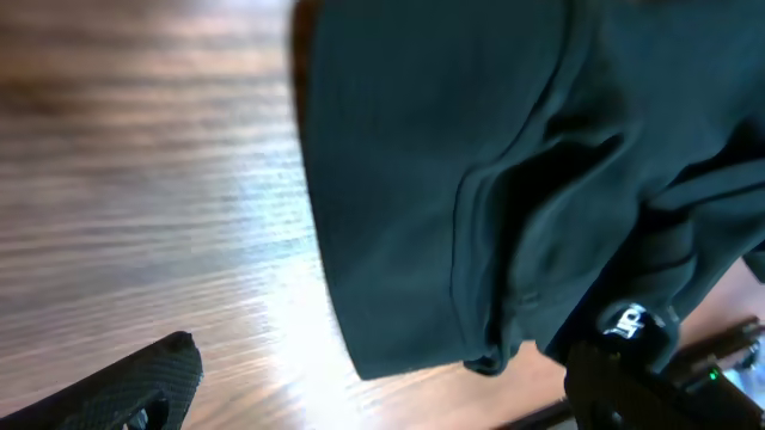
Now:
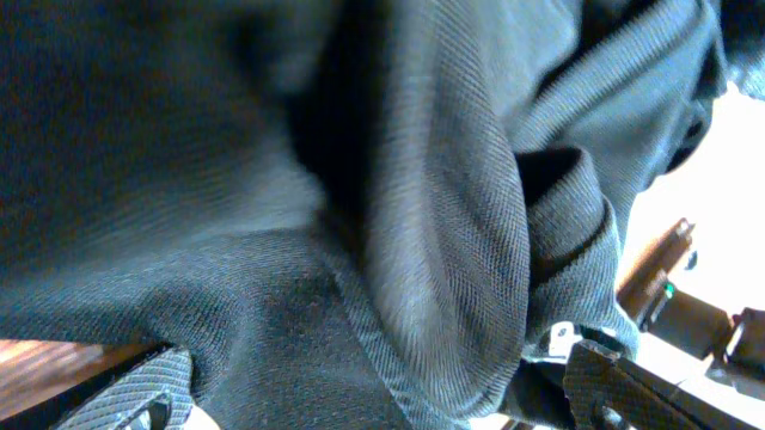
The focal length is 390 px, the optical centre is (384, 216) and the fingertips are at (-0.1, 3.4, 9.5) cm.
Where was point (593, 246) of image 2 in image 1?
[673, 268]
